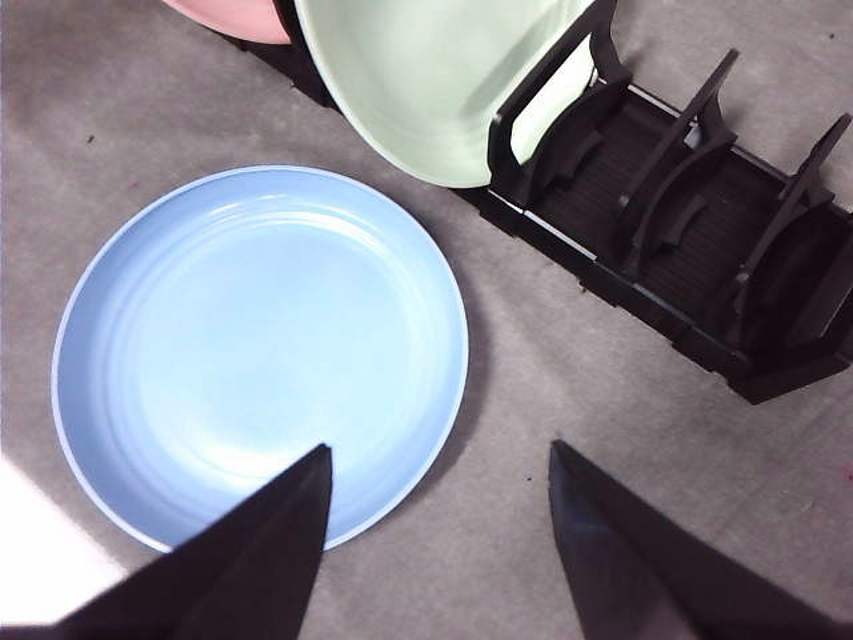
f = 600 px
[request] Quick one: lateral offset from the jaws to the black dish rack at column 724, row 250?
[reply] 6.1 in right.
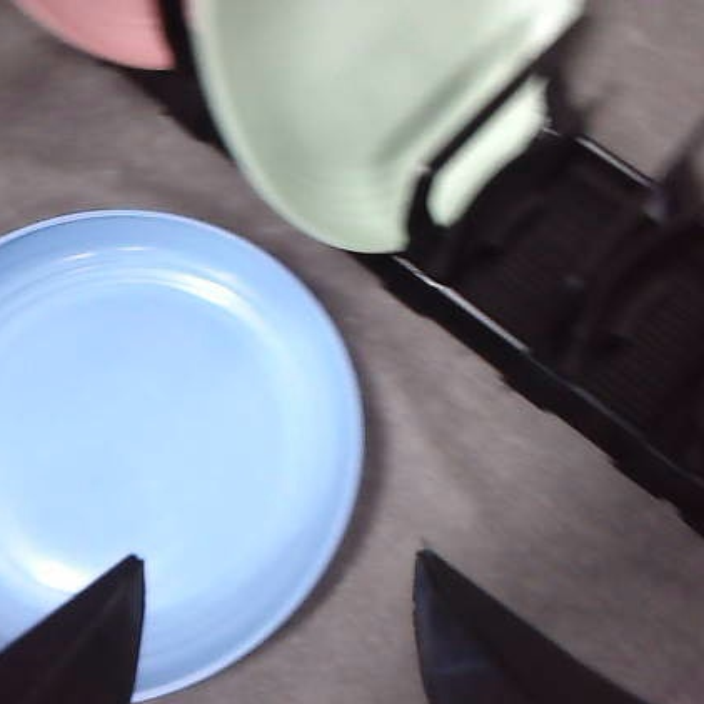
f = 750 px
[request] Quick one: lateral offset from the jaws to the blue plate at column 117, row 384?
[reply] 2.7 in left.
